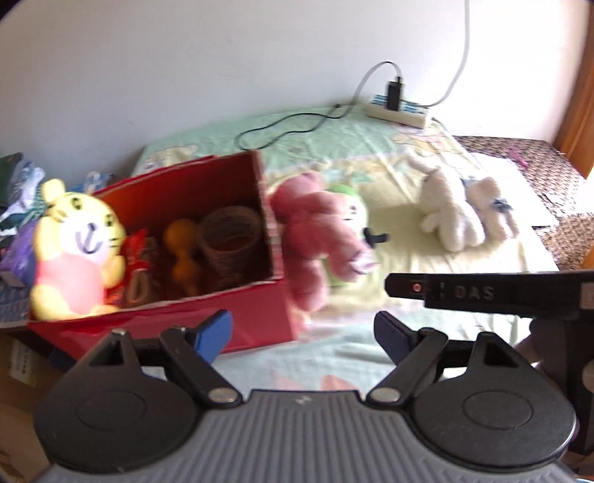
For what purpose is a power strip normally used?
Supplying electricity to several devices.

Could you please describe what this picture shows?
The picture shows a black gripper in front of a surface covered with a light patterned cloth, on which there are several plush toys, an open red box holding various items, and a power strip near the wall.

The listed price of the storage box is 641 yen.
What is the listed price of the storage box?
The listed price of the storage box is 641 yen.

Report the depth value at the red box located at 186,312. Measure in m. Leave out the unit.
0.201

What's the camera-distance offset of the orange gourd located at 182,253 beyond the pink plush located at 316,238? Measure in m. Leave out the unit.
0.069

